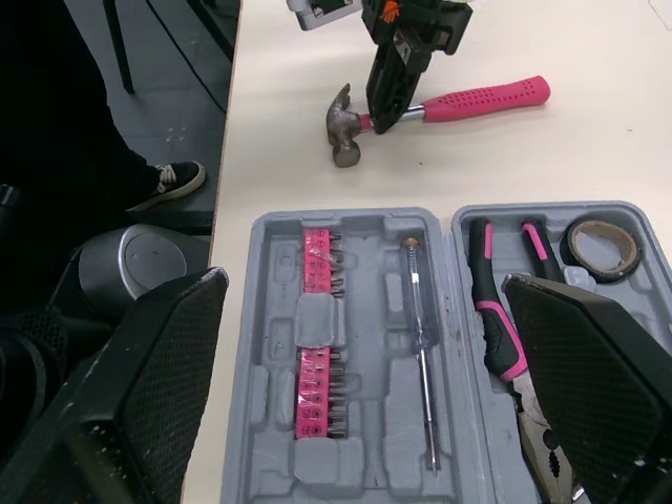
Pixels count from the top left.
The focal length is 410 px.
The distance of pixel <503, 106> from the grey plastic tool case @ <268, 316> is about 24.0cm.
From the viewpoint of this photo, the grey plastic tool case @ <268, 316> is 24.9cm away.
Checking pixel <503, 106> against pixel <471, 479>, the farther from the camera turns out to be pixel <503, 106>.
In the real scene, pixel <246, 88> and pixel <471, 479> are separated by 33.8cm, point to point.
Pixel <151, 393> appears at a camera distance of 6.1cm.
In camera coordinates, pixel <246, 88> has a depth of 36.2cm.
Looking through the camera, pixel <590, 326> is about 6.8cm away.
